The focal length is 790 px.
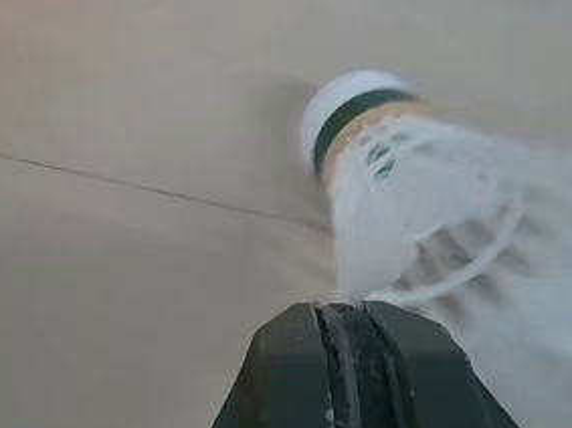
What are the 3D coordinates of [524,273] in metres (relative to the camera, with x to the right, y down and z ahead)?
(0.040, 0.010, 0.133)

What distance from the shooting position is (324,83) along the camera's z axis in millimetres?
163

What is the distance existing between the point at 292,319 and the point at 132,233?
0.181 ft

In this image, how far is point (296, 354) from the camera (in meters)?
0.074

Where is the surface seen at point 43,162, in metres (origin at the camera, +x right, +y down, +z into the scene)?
(-0.042, -0.009, 0.137)

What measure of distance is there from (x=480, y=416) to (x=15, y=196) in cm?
9.1

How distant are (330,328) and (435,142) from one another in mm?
71

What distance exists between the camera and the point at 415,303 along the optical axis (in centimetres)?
12.9

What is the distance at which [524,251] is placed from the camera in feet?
0.441

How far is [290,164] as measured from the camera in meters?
0.149

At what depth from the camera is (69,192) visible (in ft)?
0.438

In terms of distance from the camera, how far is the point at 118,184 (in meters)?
0.137

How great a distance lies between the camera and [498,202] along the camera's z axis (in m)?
0.138

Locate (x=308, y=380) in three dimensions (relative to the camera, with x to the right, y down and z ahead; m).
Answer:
(0.002, 0.015, 0.070)

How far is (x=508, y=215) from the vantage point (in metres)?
0.137
